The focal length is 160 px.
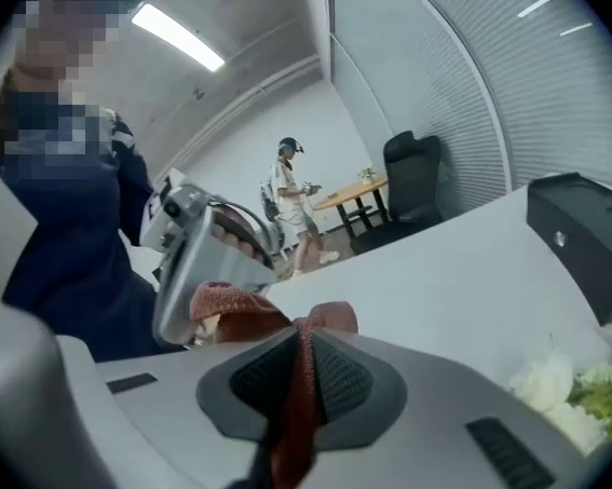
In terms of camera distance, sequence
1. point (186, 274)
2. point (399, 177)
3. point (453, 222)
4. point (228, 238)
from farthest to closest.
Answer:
point (399, 177) > point (453, 222) > point (228, 238) > point (186, 274)

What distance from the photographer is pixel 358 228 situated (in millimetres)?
2441

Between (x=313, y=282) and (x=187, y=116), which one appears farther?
(x=187, y=116)

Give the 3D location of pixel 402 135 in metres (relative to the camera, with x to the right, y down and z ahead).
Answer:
(0.644, -0.737, 0.893)

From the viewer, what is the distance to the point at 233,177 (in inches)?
113.60

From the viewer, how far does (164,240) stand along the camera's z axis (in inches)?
5.67

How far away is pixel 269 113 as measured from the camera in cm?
239.3

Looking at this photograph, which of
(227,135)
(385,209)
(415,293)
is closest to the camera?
(415,293)

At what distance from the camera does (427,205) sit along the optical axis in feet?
2.524

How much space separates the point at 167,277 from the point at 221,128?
3.669 m

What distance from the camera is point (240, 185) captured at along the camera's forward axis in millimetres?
2913

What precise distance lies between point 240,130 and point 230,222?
11.132 feet

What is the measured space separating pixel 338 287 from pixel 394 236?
92.1cm

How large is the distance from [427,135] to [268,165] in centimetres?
247.5

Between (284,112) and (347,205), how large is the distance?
6.310 feet

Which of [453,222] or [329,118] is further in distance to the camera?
[329,118]

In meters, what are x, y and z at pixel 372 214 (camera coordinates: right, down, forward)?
(1.042, -0.475, 2.427)

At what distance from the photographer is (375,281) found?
0.284 meters

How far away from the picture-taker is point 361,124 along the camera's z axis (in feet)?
6.285

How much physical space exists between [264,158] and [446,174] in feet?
8.787

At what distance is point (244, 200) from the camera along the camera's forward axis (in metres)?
2.992

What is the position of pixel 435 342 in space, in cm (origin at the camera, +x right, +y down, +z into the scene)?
(14.2, 10.6, 13.3)

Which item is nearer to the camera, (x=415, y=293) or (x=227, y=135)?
(x=415, y=293)
